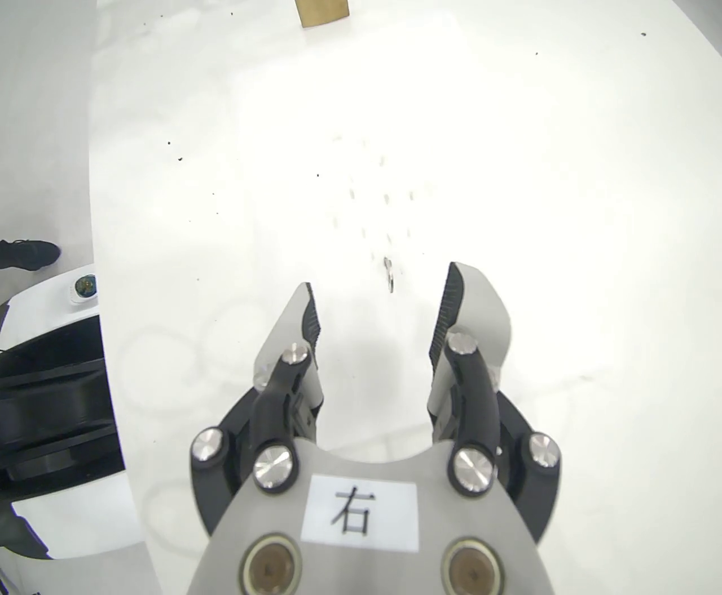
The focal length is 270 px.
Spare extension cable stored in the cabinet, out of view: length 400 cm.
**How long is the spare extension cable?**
400 cm

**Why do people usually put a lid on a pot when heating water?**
A lid traps heat and steam, so the water boils faster.

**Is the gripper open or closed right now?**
The gripper is open, with a wide gap between its fingers.

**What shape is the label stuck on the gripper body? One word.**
Rectangular

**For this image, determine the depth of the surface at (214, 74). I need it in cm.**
around 23.5 centimetres

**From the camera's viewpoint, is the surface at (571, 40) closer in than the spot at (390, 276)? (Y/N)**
N

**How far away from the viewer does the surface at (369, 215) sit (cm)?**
around 18.6 centimetres

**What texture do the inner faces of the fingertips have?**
Dark, ridged grip pads

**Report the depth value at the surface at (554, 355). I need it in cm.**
around 15.8 centimetres

